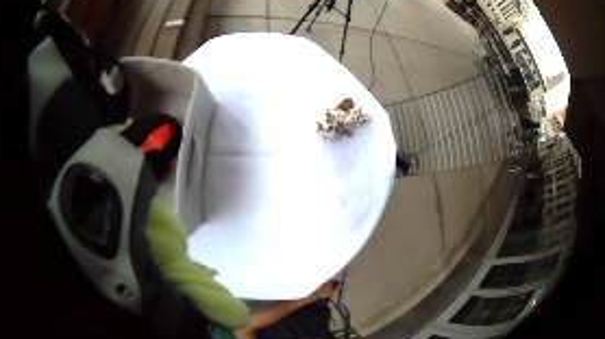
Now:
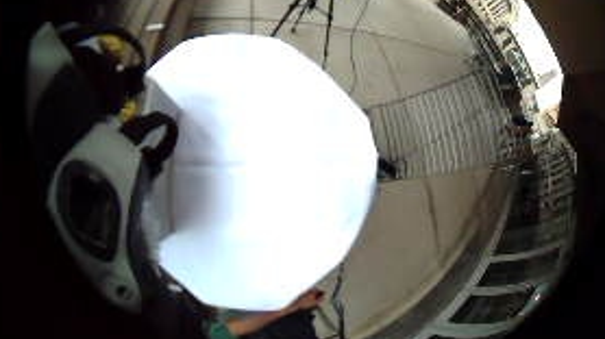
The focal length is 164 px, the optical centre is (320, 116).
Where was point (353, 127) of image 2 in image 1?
[374, 122]
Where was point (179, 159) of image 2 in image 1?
[213, 149]
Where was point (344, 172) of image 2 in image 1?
[366, 164]
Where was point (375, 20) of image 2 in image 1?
[387, 20]
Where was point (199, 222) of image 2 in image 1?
[230, 212]
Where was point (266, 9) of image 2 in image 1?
[282, 8]
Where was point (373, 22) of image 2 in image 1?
[385, 22]
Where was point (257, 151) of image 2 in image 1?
[288, 142]
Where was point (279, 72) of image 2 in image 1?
[307, 70]
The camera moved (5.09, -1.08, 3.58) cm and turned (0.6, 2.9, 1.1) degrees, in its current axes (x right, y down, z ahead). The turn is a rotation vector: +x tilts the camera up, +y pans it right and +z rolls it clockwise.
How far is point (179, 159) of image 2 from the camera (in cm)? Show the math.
In image 1: (213, 149)
Lens distortion: too large to triangulate
Estimated depth: about 31.0 cm
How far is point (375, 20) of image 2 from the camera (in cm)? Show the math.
In image 1: (387, 20)
Lens distortion: too large to triangulate
Estimated depth: about 198.8 cm
